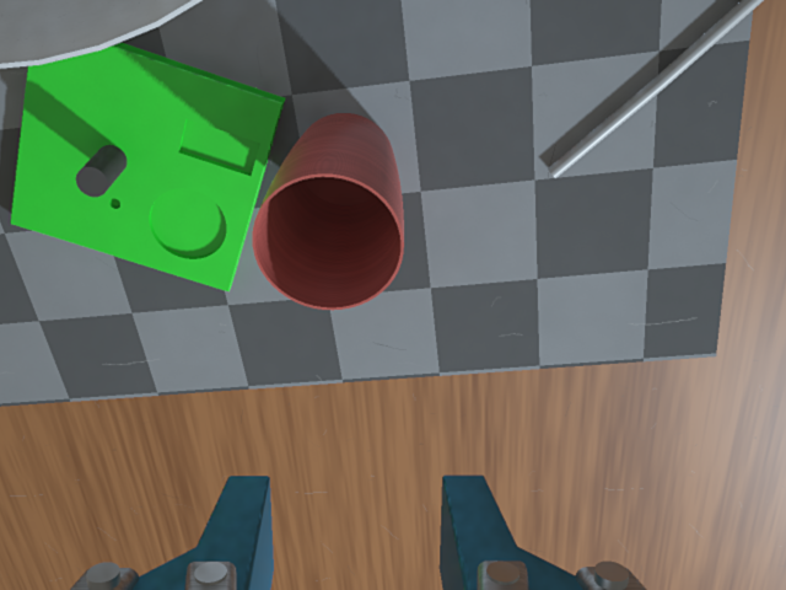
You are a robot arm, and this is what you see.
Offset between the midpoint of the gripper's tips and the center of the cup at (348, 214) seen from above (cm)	4
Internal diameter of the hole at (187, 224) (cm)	4
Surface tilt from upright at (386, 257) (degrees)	2
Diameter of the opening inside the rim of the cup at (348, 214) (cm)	6
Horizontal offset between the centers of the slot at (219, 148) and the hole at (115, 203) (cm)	6
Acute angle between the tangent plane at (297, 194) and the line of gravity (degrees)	6
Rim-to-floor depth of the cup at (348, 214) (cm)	9
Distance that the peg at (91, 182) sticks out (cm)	3
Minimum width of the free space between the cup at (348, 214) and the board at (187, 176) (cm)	1
